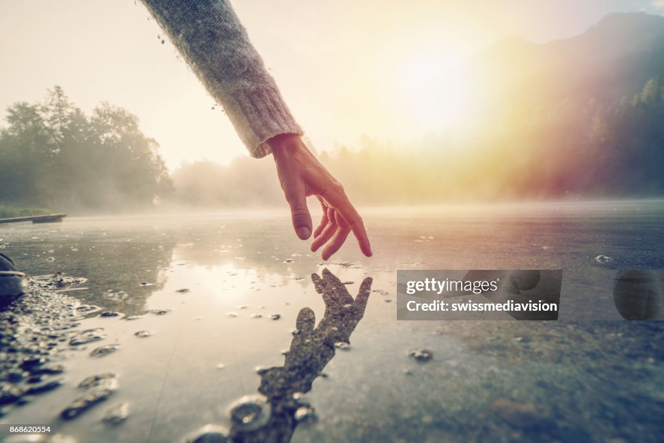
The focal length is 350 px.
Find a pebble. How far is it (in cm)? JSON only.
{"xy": [91, 394], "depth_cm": 30.6}
